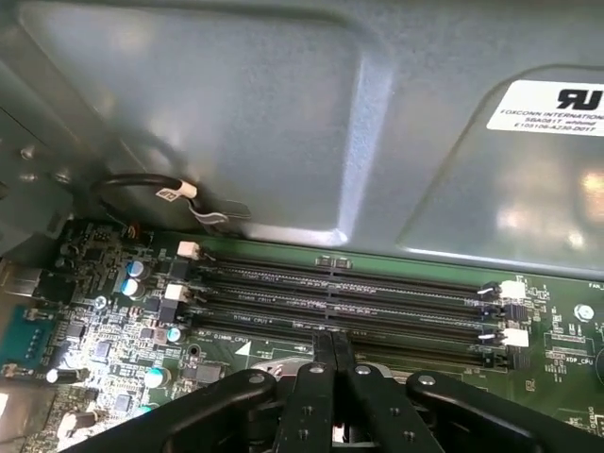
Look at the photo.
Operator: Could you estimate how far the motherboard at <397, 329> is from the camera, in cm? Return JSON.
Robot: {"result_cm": 17.0}
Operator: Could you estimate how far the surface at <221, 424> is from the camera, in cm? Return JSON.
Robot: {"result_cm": 9.3}
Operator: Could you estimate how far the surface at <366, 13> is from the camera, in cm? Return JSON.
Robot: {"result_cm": 6.6}
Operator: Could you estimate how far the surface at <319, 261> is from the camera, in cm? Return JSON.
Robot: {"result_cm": 18.3}
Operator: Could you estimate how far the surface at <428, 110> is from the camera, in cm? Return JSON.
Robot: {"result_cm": 8.8}
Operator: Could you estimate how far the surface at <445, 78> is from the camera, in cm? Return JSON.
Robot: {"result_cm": 7.8}
